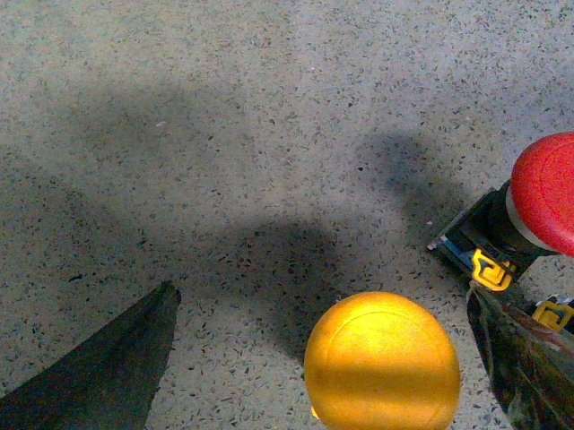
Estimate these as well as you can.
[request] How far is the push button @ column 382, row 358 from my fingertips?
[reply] 1.0 inches
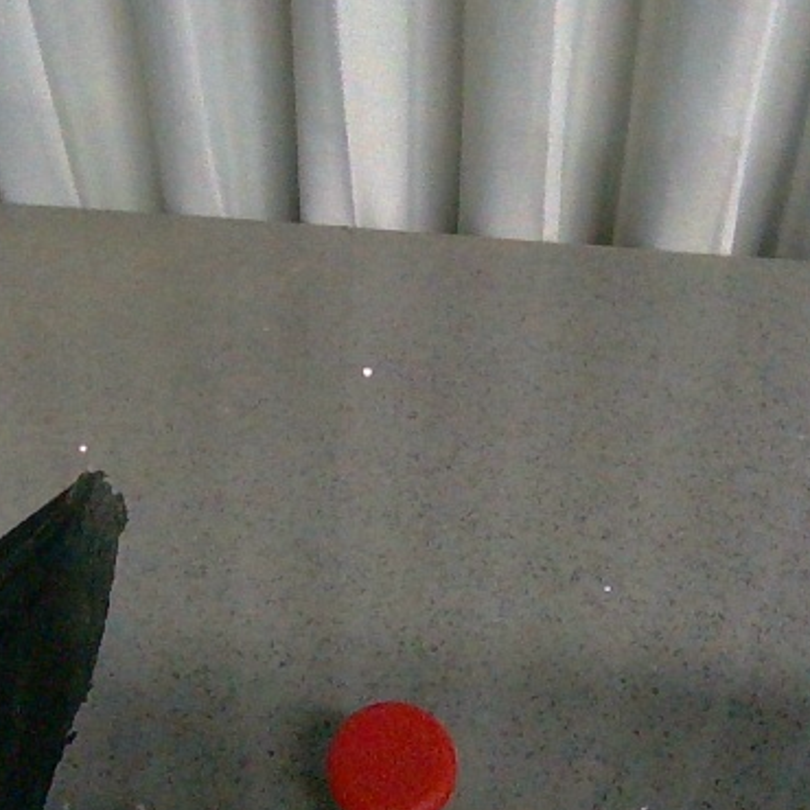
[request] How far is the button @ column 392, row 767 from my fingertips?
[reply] 7.1 inches
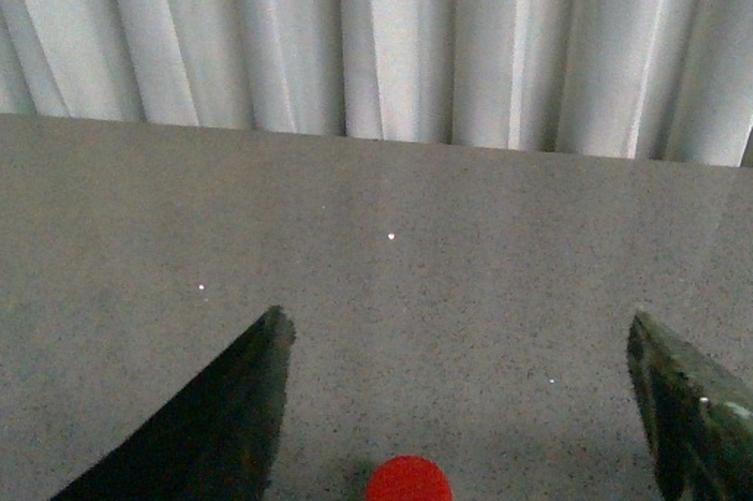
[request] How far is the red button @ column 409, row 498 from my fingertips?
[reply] 7.2 inches
